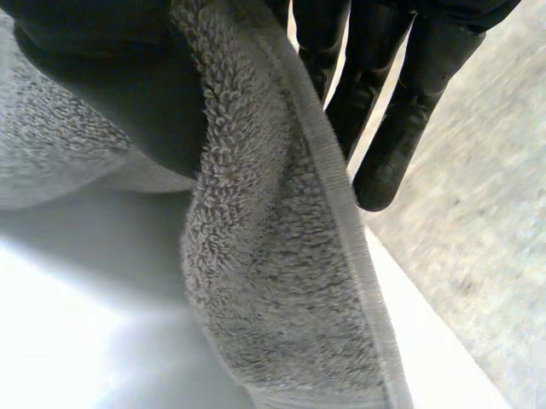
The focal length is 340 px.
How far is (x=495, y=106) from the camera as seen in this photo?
0.525 m

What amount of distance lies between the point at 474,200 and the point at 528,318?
185 mm

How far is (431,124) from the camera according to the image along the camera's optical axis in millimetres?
586

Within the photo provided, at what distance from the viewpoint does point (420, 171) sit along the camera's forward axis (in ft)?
1.949

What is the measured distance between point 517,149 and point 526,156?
0.016 metres

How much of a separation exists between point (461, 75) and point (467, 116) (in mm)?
72

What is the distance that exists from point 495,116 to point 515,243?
199mm

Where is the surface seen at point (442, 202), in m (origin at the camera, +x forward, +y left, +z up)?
(0.567, -0.292, -0.001)

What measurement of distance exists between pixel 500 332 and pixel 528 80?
383 mm

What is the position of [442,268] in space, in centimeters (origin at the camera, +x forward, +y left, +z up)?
(56.1, -28.9, -11.3)

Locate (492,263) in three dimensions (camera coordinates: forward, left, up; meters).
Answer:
(0.516, -0.345, -0.096)

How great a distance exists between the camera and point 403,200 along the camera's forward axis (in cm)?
61.0

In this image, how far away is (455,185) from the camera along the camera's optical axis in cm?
55.6

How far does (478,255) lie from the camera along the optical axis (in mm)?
528

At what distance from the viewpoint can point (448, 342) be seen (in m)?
0.522

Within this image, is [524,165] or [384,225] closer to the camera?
[524,165]

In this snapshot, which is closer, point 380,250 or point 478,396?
point 478,396

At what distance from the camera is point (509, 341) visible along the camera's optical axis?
0.496 metres

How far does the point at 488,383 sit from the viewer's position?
0.507 metres

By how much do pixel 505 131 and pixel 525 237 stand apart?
0.163 meters
